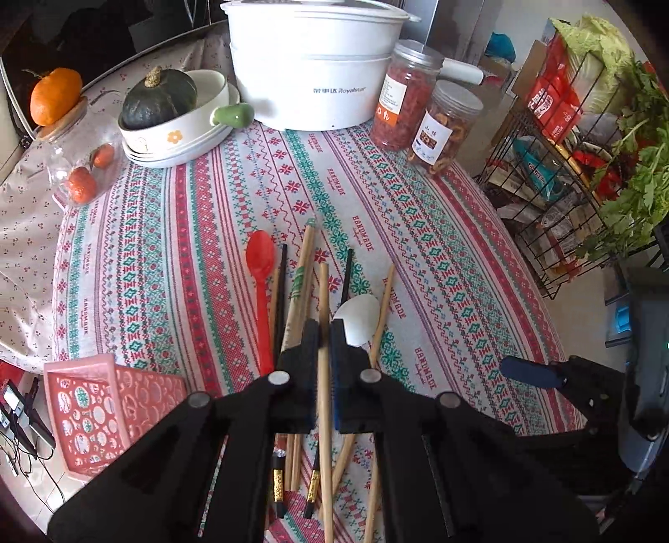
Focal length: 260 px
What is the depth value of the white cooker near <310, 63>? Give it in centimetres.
20.5 centimetres
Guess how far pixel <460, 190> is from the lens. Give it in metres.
0.293 metres
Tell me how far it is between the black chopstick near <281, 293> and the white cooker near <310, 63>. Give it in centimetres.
23.1 centimetres
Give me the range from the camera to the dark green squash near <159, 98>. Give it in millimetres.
197 millimetres
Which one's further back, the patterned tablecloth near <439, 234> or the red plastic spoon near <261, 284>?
The patterned tablecloth
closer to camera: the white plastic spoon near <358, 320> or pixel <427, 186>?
The white plastic spoon near <358, 320>
